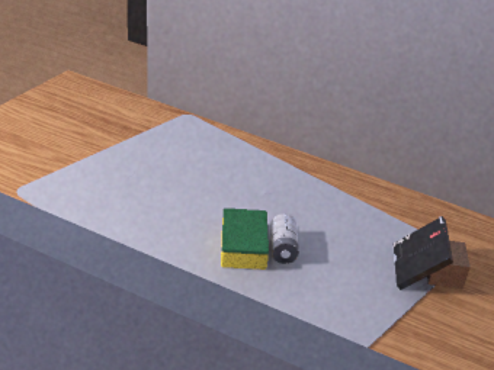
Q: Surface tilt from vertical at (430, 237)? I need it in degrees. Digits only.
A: 46
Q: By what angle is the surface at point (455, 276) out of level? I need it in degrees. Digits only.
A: 90
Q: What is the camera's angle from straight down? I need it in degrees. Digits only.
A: 57
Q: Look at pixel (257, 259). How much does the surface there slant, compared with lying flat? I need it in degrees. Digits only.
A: 88
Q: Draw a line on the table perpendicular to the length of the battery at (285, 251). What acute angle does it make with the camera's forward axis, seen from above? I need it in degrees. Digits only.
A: 90
